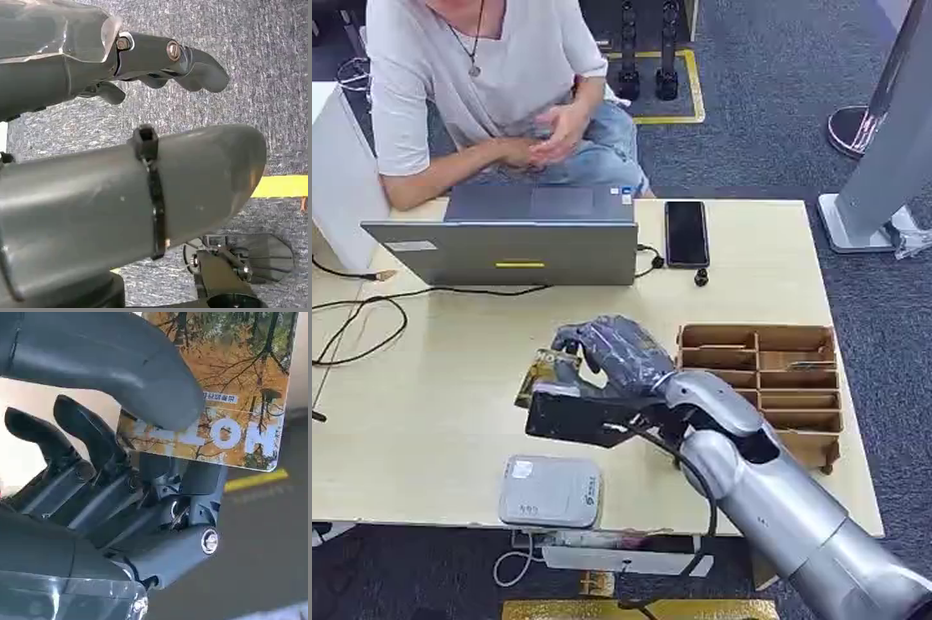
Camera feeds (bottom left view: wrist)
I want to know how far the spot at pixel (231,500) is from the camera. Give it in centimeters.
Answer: 35.3 cm
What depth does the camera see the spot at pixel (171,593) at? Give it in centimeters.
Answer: 28.2 cm
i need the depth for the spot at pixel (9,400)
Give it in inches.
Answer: 14.2 in
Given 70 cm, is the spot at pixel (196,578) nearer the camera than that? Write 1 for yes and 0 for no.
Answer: 1
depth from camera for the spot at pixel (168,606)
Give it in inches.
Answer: 10.8 in
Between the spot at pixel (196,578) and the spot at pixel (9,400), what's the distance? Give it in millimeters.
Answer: 241 mm
